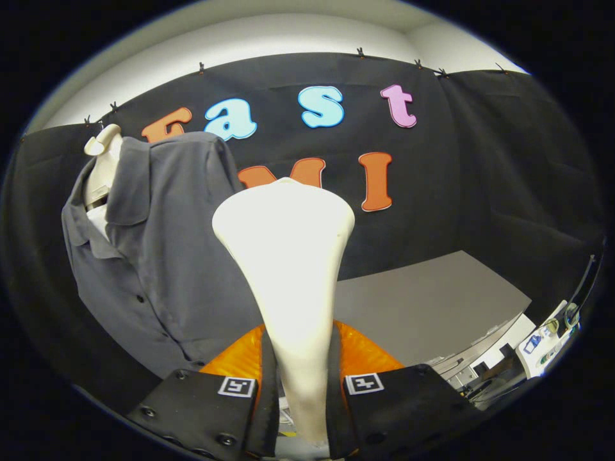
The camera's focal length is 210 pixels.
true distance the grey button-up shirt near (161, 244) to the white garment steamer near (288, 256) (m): 0.215
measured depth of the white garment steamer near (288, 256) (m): 0.114
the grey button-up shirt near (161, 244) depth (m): 0.225
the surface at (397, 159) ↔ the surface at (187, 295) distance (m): 1.029
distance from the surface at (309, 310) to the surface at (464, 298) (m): 0.458
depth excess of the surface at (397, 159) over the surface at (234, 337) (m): 0.610
